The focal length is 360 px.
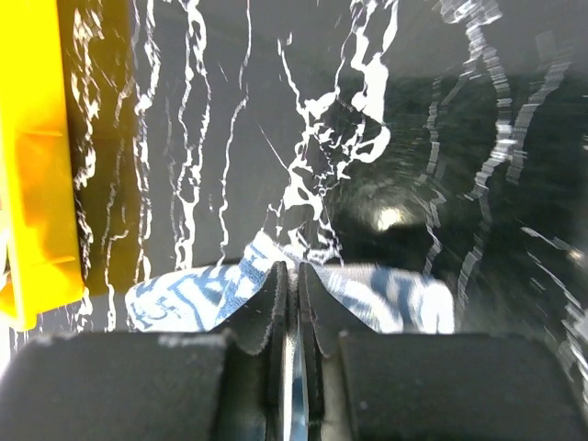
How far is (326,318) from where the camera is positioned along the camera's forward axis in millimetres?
89

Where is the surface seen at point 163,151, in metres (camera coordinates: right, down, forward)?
(-0.105, -0.057, 0.279)

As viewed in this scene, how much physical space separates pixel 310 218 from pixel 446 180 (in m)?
0.08

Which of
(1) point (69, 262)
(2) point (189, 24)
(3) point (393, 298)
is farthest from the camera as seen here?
(1) point (69, 262)

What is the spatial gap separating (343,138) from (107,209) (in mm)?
252

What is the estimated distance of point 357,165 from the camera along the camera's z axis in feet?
0.62

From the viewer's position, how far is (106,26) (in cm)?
30.5

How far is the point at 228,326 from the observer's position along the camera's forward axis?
8.4cm

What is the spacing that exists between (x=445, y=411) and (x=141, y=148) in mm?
310

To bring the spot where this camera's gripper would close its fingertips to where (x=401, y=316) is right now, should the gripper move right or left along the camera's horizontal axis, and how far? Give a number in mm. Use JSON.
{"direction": "right", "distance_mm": 51}

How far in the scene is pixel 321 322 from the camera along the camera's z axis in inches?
3.43

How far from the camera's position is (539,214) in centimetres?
14.5

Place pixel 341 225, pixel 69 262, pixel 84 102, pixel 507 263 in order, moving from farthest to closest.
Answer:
pixel 69 262 > pixel 84 102 > pixel 341 225 > pixel 507 263

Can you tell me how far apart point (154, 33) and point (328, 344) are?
284 millimetres

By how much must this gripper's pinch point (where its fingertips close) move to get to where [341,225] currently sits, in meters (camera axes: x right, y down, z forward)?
(0.026, -0.019, 0.048)

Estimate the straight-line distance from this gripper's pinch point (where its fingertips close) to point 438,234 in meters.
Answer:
0.07

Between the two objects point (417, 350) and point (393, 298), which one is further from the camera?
point (393, 298)

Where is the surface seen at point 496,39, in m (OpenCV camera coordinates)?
(0.082, -0.076, 0.146)

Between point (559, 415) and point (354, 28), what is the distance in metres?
0.19

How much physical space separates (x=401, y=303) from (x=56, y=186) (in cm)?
35.0

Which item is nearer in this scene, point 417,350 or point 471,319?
point 417,350

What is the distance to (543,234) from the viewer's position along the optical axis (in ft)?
0.47

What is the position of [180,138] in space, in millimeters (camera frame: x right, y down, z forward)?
(-87, -64, 266)

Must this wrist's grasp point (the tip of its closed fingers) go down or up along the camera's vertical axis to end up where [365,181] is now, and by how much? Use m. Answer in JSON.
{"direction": "up", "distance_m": 0.042}

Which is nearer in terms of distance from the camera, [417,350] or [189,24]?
[417,350]

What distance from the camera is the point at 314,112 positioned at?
19.9cm

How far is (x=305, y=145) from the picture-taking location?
0.20 meters
